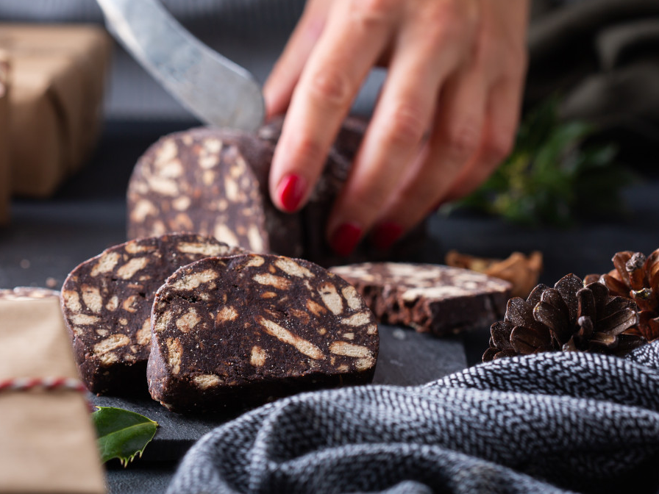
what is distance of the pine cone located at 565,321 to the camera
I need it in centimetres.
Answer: The pine cone located at 565,321 sits about 43 cm away.
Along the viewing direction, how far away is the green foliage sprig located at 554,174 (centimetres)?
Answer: Somewhere near 67 cm.
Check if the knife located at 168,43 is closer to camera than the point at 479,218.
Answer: yes
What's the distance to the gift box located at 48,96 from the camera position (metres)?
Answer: It's roughly 0.65 m from the lens.
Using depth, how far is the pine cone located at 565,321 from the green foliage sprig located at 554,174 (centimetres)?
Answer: About 24 cm, straight-line.
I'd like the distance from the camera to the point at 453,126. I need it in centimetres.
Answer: Roughly 60 cm from the viewpoint.
